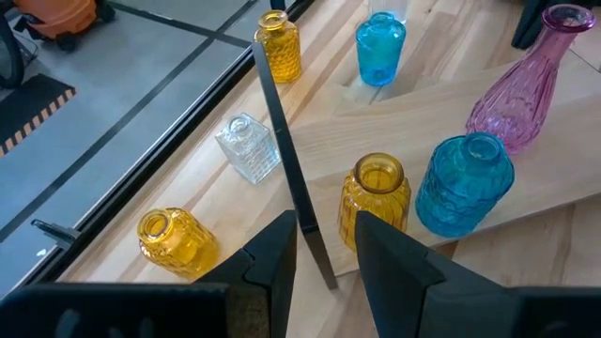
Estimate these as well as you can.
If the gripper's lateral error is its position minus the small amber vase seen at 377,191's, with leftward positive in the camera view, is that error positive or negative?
positive
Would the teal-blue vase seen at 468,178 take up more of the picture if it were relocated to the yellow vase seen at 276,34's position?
no
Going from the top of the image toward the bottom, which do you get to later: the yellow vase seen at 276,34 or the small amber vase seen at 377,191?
the small amber vase
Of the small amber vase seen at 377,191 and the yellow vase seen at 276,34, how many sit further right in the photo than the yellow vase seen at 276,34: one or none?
one
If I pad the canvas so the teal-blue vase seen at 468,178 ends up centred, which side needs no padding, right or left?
left
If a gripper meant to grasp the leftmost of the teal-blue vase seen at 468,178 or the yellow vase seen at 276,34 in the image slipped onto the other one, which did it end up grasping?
the teal-blue vase
